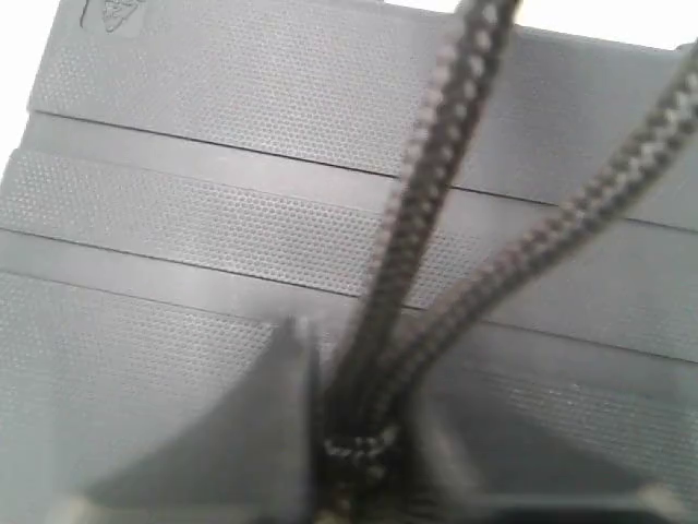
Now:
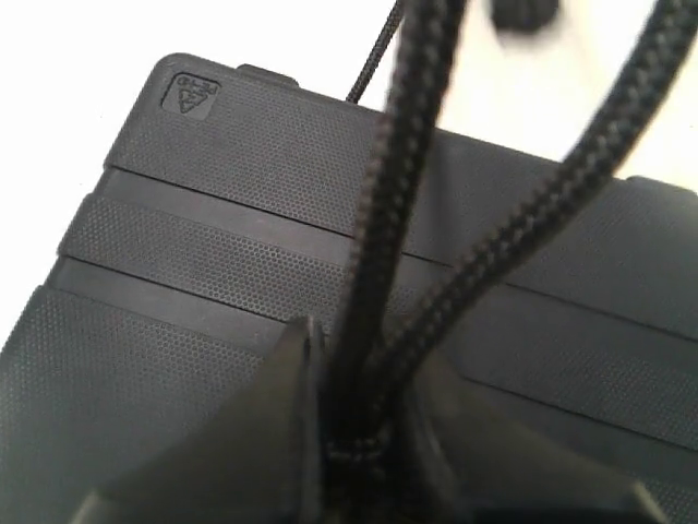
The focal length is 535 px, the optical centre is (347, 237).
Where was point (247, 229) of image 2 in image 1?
[210, 172]
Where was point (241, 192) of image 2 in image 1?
[197, 126]
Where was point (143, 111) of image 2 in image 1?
[63, 37]
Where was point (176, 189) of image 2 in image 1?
[117, 131]
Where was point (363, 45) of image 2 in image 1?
out of view
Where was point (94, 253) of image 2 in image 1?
[34, 222]
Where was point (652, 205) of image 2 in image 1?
out of view
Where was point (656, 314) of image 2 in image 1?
out of view
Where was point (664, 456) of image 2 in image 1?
out of view
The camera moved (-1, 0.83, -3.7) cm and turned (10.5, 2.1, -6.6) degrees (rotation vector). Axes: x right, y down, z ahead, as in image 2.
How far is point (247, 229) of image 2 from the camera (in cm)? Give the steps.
Same point in image 1: (210, 172)
Lens distortion: small
With the camera's turn undone = (210, 172) rotated by (-10.5, -2.1, 6.6) degrees = (193, 254)
Parallax in x = 193 - 247 = -54 px
Pixels from centre = 193 - 347 = -154 px
Depth = (focal length * move right - pixels from centre * move ahead) / parallax = (535 * (-1) - (-154) * (-3.7)) / (-54) = (-535 - 569.8) / (-54) = -1104.8 / (-54) = 20.5 cm
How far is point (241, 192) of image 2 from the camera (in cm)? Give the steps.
Same point in image 1: (197, 126)
Lens distortion: small
With the camera's turn undone = (197, 126) rotated by (-10.5, -2.1, 6.6) degrees = (187, 207)
Parallax in x = 187 - 241 = -54 px
Pixels from centre = 187 - 347 = -160 px
Depth = (focal length * move right - pixels from centre * move ahead) / parallax = (535 * (-1) - (-160) * (-3.7)) / (-54) = (-535 - 592) / (-54) = -1127 / (-54) = 20.9 cm
